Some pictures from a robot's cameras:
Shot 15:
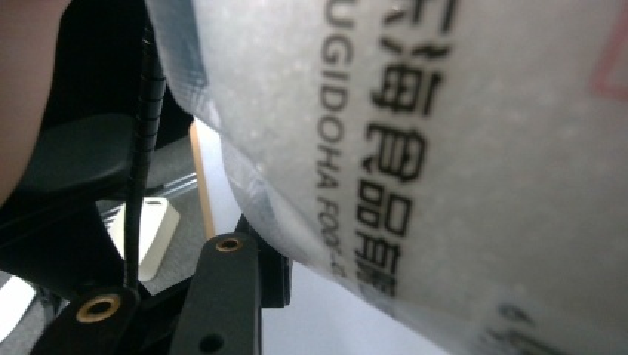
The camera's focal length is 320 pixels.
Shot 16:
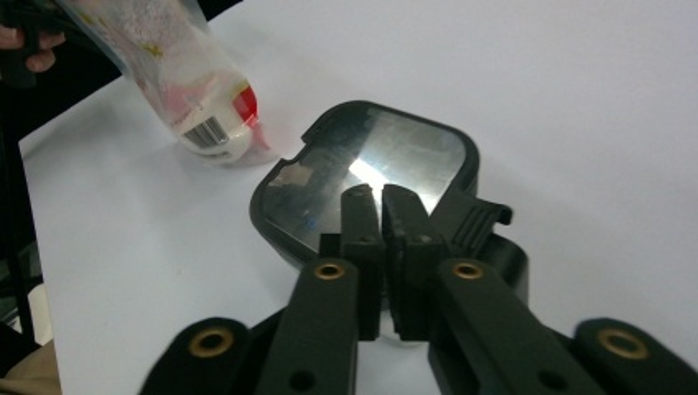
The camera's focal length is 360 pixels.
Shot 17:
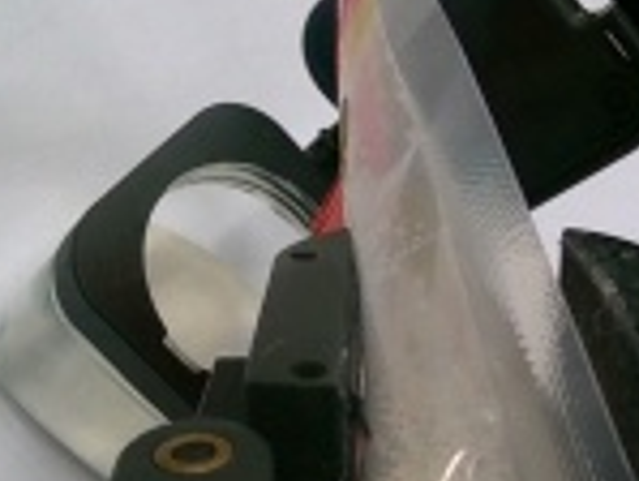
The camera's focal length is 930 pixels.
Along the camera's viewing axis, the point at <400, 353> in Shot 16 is 7.0 in out.
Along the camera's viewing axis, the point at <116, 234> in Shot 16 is 11.7 in out.
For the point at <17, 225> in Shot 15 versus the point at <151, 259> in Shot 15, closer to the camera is the point at <17, 225> in Shot 15.
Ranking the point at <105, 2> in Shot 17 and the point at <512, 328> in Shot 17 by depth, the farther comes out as the point at <105, 2> in Shot 17.
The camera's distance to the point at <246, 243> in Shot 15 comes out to 3.4 in.
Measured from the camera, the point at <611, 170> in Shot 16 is 7.9 in away.
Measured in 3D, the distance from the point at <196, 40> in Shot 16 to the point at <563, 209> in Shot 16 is 9.2 in.
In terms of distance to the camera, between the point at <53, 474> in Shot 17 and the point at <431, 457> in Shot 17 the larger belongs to the point at <53, 474> in Shot 17.
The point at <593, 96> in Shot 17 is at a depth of 8.2 in.
